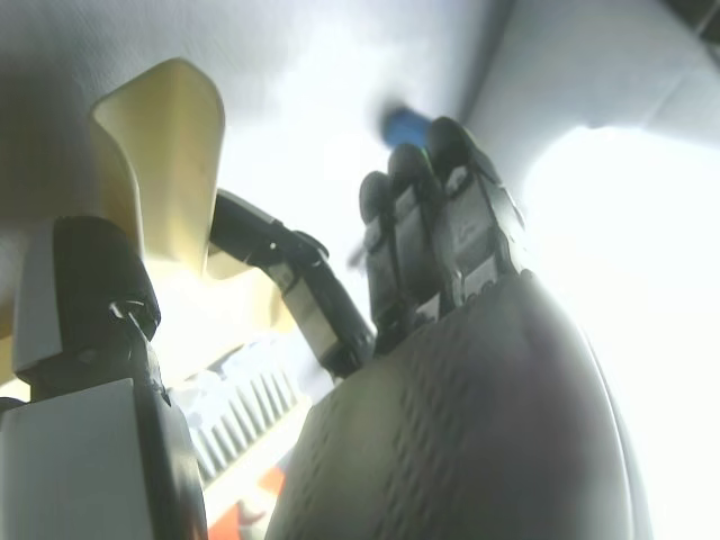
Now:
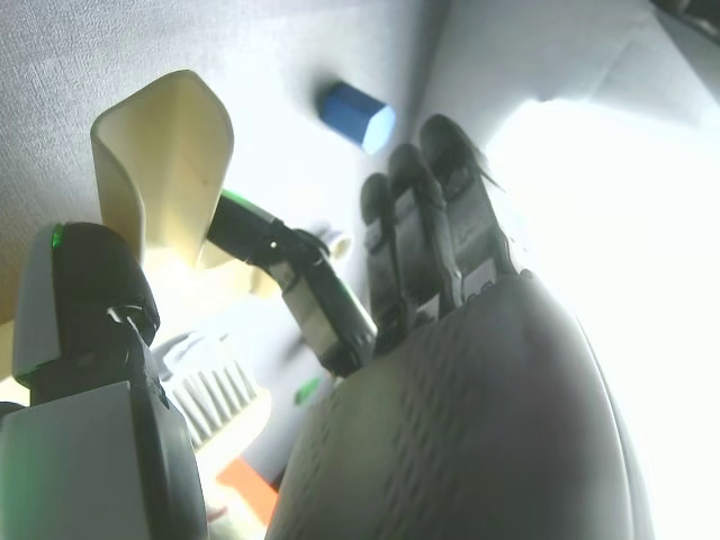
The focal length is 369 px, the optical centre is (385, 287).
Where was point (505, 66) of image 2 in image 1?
[556, 94]
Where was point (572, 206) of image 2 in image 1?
[615, 229]
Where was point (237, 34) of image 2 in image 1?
[330, 65]
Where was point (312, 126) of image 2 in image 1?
[376, 147]
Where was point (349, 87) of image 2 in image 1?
[412, 112]
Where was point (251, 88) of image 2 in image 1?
[333, 114]
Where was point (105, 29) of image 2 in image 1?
[229, 61]
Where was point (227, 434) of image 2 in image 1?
[270, 439]
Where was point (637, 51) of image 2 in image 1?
[691, 85]
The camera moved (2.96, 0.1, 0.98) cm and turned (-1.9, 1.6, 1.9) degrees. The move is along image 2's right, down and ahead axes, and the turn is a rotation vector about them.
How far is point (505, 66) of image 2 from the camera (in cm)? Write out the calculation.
Match in image 1: (556, 94)
Lens distortion: small
With the camera's turn undone = (556, 94) rotated by (1.9, -1.6, -1.9) degrees = (540, 75)
Shift in x = 540 - 505 = 35 px
Pixels from centre = 540 - 385 = 155 px
Depth = (focal length * move right - pixels from centre * move ahead) / shift = (369 * 2.96 - 155 * 0.98) / 35 = (1092.24 - 151.9) / 35 = 940.34 / 35 = 26.9 cm
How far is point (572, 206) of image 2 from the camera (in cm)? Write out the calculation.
Match in image 1: (615, 229)
Lens distortion: small
With the camera's turn undone = (615, 229) rotated by (1.9, -1.6, -1.9) degrees = (600, 210)
Shift in x = 600 - 572 = 28 px
Pixels from centre = 600 - 385 = 215 px
Depth = (focal length * move right - pixels from centre * move ahead) / shift = (369 * 2.96 - 215 * 0.98) / 28 = (1092.24 - 210.7) / 28 = 881.54 / 28 = 31.5 cm
